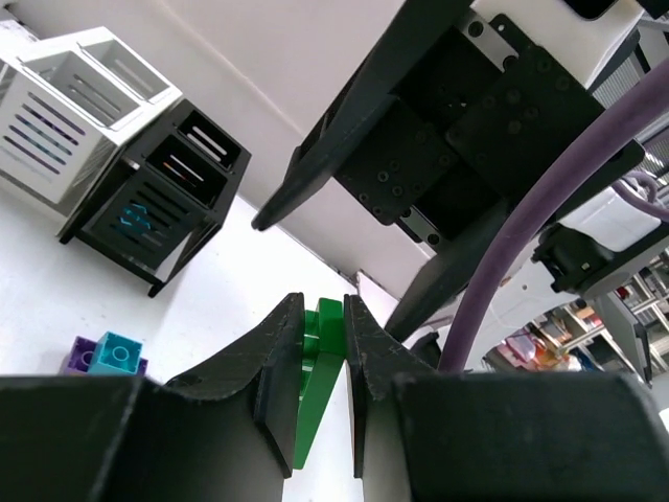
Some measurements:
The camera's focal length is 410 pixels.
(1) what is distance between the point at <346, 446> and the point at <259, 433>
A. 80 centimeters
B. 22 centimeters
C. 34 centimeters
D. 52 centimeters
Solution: D
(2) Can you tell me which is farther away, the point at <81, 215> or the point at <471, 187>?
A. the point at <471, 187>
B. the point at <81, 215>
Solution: B
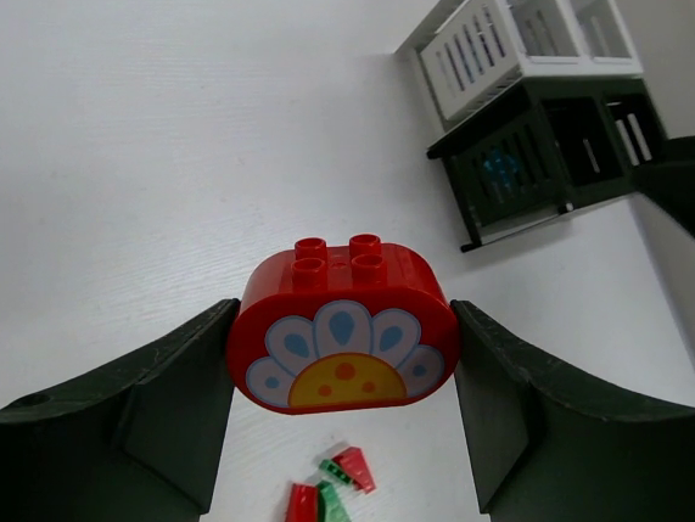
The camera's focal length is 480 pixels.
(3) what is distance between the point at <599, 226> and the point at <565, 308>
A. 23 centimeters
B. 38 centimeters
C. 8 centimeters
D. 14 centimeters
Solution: D
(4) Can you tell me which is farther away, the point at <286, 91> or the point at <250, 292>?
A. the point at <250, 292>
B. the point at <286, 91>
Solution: B
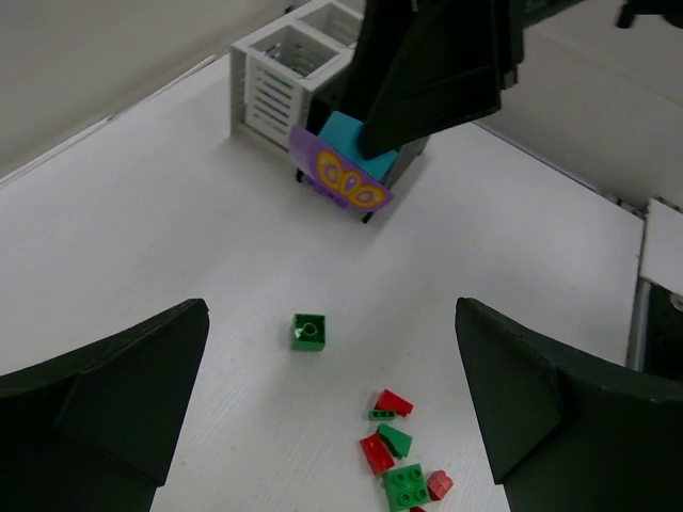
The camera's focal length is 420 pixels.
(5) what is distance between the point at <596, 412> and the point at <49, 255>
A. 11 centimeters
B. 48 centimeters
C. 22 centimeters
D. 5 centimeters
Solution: B
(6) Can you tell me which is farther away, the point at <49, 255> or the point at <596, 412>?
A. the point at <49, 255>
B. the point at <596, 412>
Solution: A
